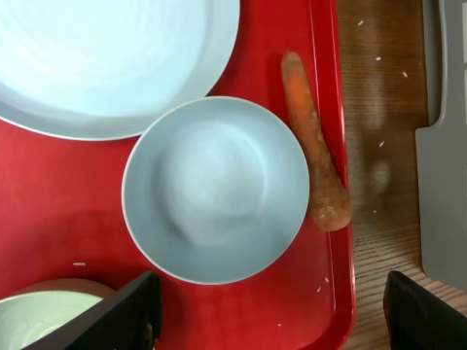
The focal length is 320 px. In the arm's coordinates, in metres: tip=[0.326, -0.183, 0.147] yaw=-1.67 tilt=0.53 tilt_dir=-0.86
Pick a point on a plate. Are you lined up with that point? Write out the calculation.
Plate: pixel (82, 66)
Where the gripper would land: (198, 204)
Offset right in the image ≈ -0.073 m
Offset up in the image ≈ 0.093 m
Image right, in the arm's axes = (cos(yaw), sin(yaw)) = (cos(-1.67), sin(-1.67)) = (-0.099, -0.995)
Image up, in the arm's axes = (-sin(yaw), cos(yaw)) = (0.995, -0.099)
Move = offset right × image right + offset up × image up = -0.073 × (-0.099, -0.995) + 0.093 × (0.995, -0.099) = (0.100, 0.063) m
New position = tip + move = (0.326, -0.183) + (0.100, 0.063) = (0.426, -0.120) m
Distance to move = √(0.100² + 0.063²) = 0.118 m
Lined up (within 0.02 m)? 0.118 ≥ 0.02, so no
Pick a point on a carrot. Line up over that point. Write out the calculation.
Carrot: pixel (330, 203)
Where the gripper would land: (198, 204)
Offset right in the image ≈ 0.094 m
Offset up in the image ≈ 0.000 m
Image right, in the arm's axes = (cos(yaw), sin(yaw)) = (cos(-1.67), sin(-1.67)) = (-0.099, -0.995)
Image up, in the arm's axes = (-sin(yaw), cos(yaw)) = (0.995, -0.099)
Move = offset right × image right + offset up × image up = 0.094 × (-0.099, -0.995) + 0.000 × (0.995, -0.099) = (-0.009, -0.094) m
New position = tip + move = (0.326, -0.183) + (-0.009, -0.094) = (0.317, -0.277) m
Distance to move = √((-0.009)² + (-0.094)²) = 0.094 m
Already lined up (within 0.02 m)? 0.094 ≥ 0.02, so no
